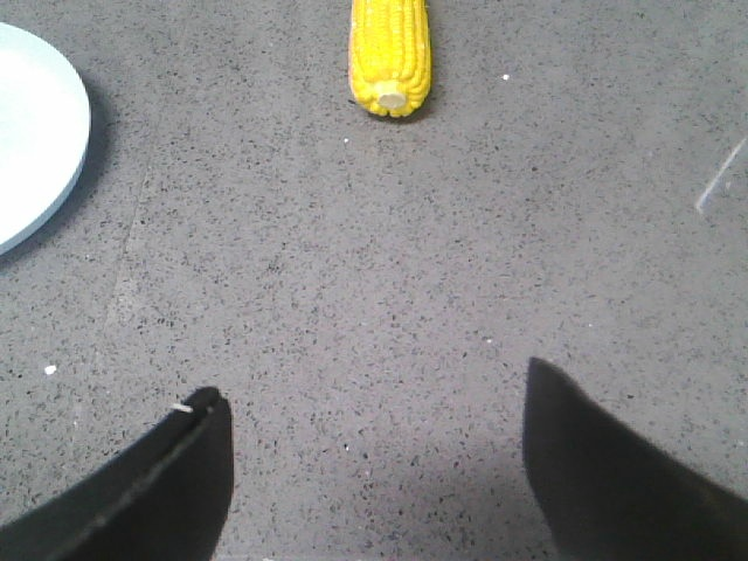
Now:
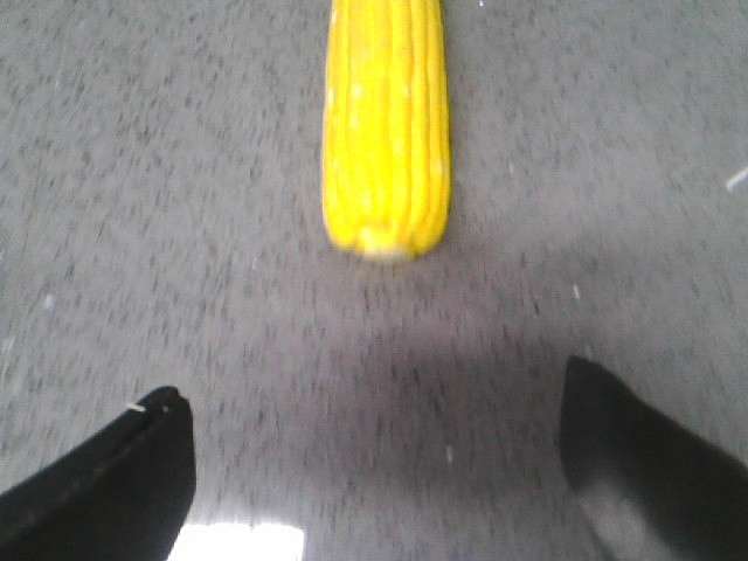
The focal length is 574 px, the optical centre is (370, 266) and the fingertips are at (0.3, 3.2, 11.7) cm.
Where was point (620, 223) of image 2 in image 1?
[551, 102]
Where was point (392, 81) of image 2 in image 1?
[391, 4]
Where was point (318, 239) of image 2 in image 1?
[347, 115]
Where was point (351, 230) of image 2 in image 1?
[368, 86]
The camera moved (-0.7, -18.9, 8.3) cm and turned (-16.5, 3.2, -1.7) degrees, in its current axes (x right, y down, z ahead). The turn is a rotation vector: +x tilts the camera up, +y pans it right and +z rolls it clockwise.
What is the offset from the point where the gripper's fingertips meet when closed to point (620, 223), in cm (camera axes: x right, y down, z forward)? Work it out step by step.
Same point in image 1: (551, 102)
Lens distortion: small
Corrected for the turn = (551, 102) rotated by (16.5, -3.2, 1.7) degrees = (546, -88)
Parallax in y = -88 - 223 = -311 px
Pixels from centre = -88 - 266 = -354 px
Depth = (focal length · move down - pixels from centre · move ahead) / parallax = (574 · (-18.9) - (-354) · 8.3) / (-311) = (-10848.6 - (-2938.2)) / (-311) = -7910.4 / (-311) = 25.4 cm
Right of the camera = (x - centre x) · depth / focal length = (620 - 370) · 25.4 / 574 = 11.1 cm
Down from the camera = (y - centre y) · depth / focal length = (223 - 266) · 25.4 / 574 = -1.9 cm
Offset = (right, down, depth) - fingertips = (11.1, -1.9, 25.4) - (0.3, 3.2, 11.7) = (10.8, -5.1, 13.7) cm
If I closed now, would that point be between the fingertips? no
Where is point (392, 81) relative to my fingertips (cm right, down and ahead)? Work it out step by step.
Same point in image 1: (391, 4)
Lens distortion: small
Corrected for the turn = (391, 4) rotated by (16.5, -3.2, 1.7) degrees = (372, -233)
Parallax in y = -233 - 81 = -314 px
Pixels from centre = -233 - 266 = -499 px
Depth = (focal length · move down - pixels from centre · move ahead) / parallax = (574 · (-18.9) - (-499) · 8.3) / (-314) = (-10848.6 - (-4141.7)) / (-314) = -6706.9 / (-314) = 21.4 cm
Right of the camera = (x - centre x) · depth / focal length = (392 - 370) · 21.4 / 574 = 0.8 cm
Down from the camera = (y - centre y) · depth / focal length = (81 - 266) · 21.4 / 574 = -6.9 cm
Offset = (right, down, depth) - fingertips = (0.8, -6.9, 21.4) - (0.3, 3.2, 11.7) = (0.5, -10.1, 9.7) cm
If I closed now, would that point be between the fingertips? no
